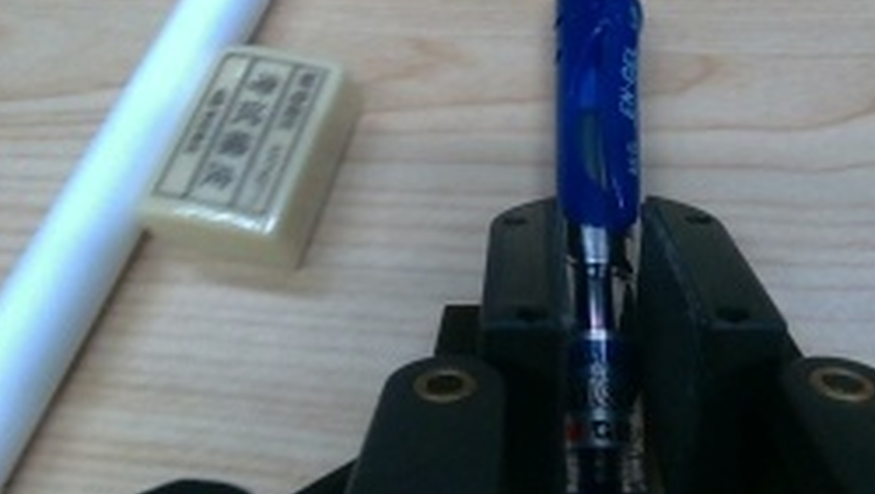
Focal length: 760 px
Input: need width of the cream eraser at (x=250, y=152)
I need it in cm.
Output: Looks like 2.3 cm.
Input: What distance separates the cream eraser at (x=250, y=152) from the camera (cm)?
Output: Looks like 11.3 cm.
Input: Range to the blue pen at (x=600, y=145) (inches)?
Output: It's about 3.9 in away.
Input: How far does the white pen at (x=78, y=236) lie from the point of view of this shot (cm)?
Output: Roughly 10.9 cm.
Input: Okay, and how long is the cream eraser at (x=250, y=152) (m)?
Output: around 0.034 m
